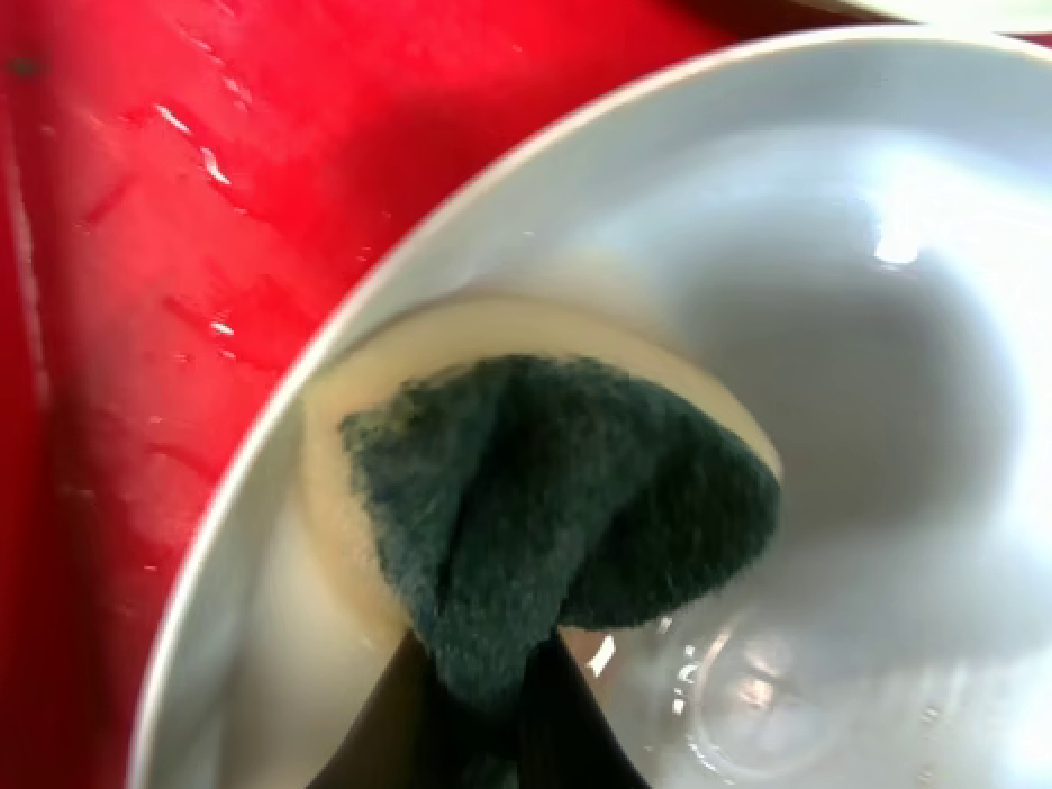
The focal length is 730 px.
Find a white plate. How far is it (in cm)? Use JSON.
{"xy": [882, 210], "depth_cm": 10.1}
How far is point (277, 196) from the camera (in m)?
0.09
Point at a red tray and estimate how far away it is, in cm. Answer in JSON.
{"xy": [104, 174], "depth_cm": 8.1}
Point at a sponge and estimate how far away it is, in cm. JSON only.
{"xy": [538, 470], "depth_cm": 8.1}
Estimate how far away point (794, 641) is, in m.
0.12
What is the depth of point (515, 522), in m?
0.08
